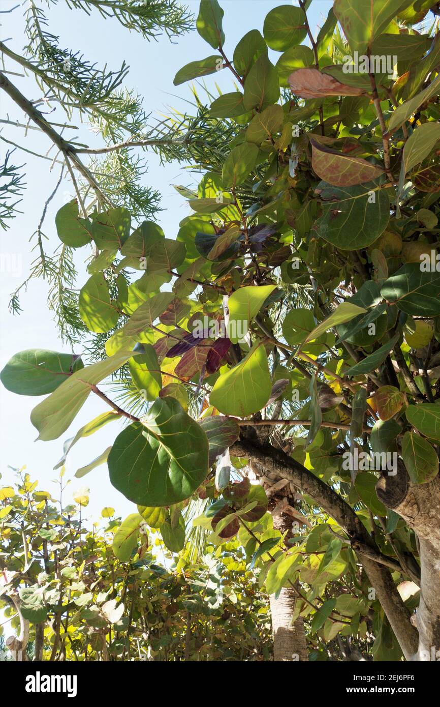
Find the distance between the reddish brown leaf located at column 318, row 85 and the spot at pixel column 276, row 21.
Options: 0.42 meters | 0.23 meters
0.42 meters
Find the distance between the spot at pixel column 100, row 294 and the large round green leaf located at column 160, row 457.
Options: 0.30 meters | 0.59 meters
0.59 meters
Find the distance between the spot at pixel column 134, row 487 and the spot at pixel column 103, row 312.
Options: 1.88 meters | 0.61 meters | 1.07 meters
0.61 meters
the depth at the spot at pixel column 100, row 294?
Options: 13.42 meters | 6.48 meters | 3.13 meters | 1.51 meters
1.51 meters
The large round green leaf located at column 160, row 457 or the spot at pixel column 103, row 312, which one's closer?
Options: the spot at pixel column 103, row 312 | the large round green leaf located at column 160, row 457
the large round green leaf located at column 160, row 457
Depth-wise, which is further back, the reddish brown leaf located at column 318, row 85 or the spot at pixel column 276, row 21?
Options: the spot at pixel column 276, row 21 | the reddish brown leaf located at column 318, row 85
the spot at pixel column 276, row 21
